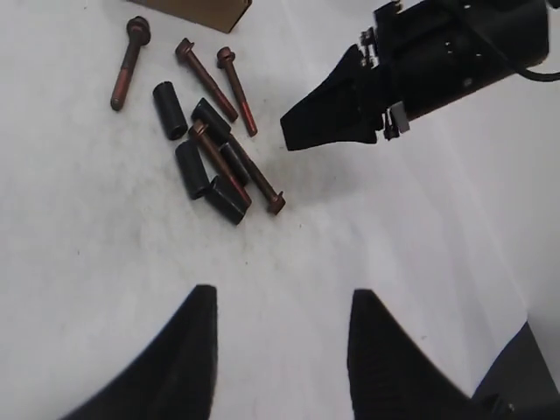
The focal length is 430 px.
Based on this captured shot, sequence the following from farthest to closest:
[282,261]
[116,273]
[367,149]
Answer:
[367,149]
[282,261]
[116,273]

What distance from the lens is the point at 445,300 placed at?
0.425 metres

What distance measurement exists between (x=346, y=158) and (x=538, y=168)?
0.290m

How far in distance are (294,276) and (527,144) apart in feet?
1.350

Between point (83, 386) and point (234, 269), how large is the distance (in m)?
0.113

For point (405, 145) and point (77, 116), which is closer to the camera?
point (77, 116)

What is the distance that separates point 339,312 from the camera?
329 millimetres

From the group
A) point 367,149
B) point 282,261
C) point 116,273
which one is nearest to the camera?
point 116,273

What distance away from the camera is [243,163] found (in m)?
0.312

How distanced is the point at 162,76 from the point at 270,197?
11.6 cm

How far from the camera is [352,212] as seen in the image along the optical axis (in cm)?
39.4

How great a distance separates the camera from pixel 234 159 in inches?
12.20

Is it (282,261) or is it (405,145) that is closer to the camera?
(282,261)

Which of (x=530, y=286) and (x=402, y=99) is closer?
(x=402, y=99)

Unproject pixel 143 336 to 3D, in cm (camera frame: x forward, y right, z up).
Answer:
(22.2, -7.0, -7.4)

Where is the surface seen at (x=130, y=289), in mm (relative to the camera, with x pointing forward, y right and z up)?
(230, -79, -52)

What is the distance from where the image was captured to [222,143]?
310 mm

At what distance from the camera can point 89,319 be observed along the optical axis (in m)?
0.210

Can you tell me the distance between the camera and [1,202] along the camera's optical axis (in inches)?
8.27

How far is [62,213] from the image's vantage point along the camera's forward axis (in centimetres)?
22.5

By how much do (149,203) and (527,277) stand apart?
1.681ft

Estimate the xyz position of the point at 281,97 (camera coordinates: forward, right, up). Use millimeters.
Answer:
(395, 1, 86)

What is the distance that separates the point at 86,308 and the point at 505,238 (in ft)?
1.774
